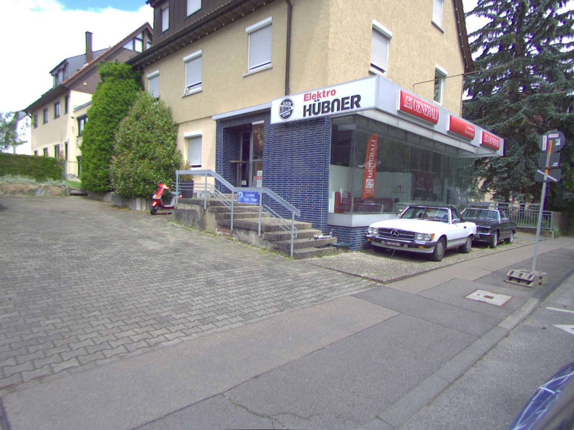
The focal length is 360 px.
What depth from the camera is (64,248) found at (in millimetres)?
6716

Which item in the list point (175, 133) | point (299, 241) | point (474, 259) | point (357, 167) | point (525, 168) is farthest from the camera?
point (525, 168)

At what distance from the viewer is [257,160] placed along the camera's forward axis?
38.1ft

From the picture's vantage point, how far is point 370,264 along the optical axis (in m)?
7.57

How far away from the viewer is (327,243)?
358 inches

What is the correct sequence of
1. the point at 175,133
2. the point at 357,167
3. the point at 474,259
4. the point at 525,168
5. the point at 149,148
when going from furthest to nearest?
the point at 525,168 → the point at 175,133 → the point at 149,148 → the point at 357,167 → the point at 474,259

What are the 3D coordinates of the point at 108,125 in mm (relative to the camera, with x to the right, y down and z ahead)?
(-7784, -3733, 15005)

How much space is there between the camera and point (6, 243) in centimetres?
671

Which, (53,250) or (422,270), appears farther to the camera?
(422,270)

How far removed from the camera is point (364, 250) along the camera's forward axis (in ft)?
31.5

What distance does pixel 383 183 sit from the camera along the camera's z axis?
39.9 ft

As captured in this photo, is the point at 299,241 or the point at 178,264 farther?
the point at 299,241

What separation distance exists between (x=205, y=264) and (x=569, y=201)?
72.7ft

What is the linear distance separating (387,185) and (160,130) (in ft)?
28.7

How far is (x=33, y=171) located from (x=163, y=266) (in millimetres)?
13403

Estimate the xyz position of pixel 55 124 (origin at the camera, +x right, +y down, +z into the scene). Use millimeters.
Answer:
(-18217, -6897, 26889)

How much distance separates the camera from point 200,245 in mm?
8097

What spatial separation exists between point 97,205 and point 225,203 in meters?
6.46

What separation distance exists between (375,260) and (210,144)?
7733 millimetres

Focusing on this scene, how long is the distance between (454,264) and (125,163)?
37.5 feet

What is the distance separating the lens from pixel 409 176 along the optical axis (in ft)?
39.8

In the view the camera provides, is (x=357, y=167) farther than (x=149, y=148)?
No

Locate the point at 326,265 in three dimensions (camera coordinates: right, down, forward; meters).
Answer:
(0.80, 1.00, 7.36)
